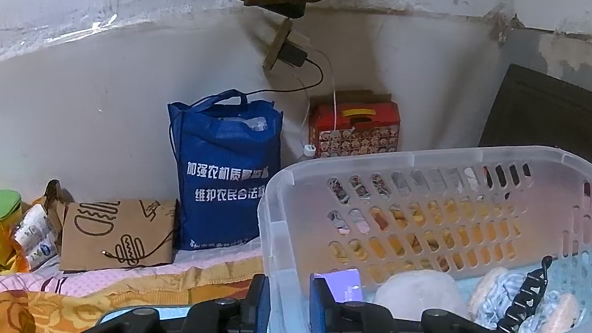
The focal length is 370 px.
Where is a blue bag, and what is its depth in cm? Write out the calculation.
Position in the image: (225, 168)
Opposite edges: (177, 172), (280, 164)
Size in the image = √((280 - 177)² + (172 - 164)²) = 103 px
Physical size ≈ 23.9 cm
Distance = focal length × physical size / size in the image = 370 × 23.9 / 103 = 85.9 cm
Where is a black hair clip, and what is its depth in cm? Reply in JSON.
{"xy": [529, 291], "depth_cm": 19.7}
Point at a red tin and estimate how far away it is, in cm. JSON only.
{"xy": [356, 122], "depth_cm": 97.2}
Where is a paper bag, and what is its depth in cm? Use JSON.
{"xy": [118, 235], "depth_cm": 84.8}
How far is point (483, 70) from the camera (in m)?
1.069
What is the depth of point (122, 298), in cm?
66.0
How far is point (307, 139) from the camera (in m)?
0.999
